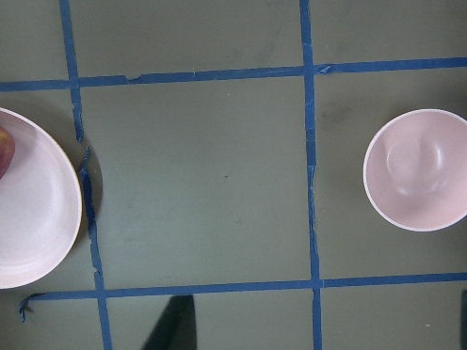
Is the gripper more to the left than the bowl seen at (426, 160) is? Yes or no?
yes

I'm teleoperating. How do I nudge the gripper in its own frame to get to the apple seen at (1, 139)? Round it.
left 29 cm / up 4 cm / forward 26 cm

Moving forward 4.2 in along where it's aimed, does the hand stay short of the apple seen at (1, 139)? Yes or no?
yes

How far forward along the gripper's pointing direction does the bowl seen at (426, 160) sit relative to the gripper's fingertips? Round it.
approx. 30 cm

